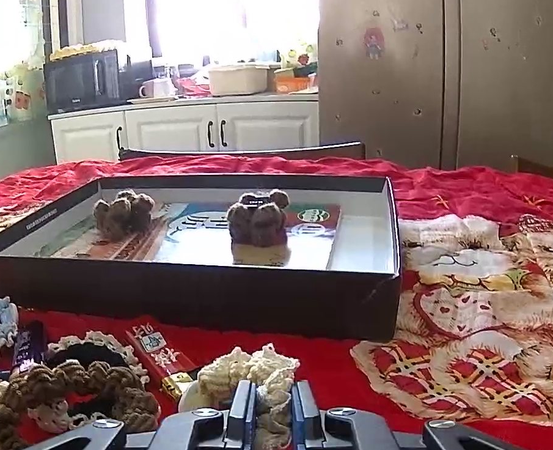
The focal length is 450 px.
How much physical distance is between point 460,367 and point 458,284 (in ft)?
0.304

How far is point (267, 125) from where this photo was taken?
1.850 meters

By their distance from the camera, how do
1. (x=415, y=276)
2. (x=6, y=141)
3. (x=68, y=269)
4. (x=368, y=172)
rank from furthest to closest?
(x=6, y=141)
(x=368, y=172)
(x=415, y=276)
(x=68, y=269)

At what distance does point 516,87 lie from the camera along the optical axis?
4.115 feet

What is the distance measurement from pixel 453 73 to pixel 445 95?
0.077m

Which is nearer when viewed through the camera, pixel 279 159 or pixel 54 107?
pixel 279 159

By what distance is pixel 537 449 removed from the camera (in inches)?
6.10

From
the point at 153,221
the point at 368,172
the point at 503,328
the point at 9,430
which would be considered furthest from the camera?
the point at 368,172

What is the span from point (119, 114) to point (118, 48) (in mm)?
313

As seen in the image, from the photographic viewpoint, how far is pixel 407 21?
127.2 cm

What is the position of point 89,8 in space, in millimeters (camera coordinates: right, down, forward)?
(-1033, -1245, 2209)

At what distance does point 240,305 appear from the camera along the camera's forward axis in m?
0.256

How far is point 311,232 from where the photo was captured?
0.389m

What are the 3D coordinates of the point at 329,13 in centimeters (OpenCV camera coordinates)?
(16.2, -66.7, 131.7)

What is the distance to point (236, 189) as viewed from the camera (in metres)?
0.464

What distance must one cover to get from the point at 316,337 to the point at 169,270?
9.3 cm

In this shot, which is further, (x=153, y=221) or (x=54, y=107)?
(x=54, y=107)

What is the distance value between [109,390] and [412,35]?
137.8 cm

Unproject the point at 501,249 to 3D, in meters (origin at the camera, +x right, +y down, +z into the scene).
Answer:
(0.195, 0.017, 0.361)

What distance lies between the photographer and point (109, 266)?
267 mm

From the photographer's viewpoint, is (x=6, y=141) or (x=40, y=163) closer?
(x=6, y=141)

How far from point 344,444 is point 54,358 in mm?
195

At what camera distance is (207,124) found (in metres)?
1.905
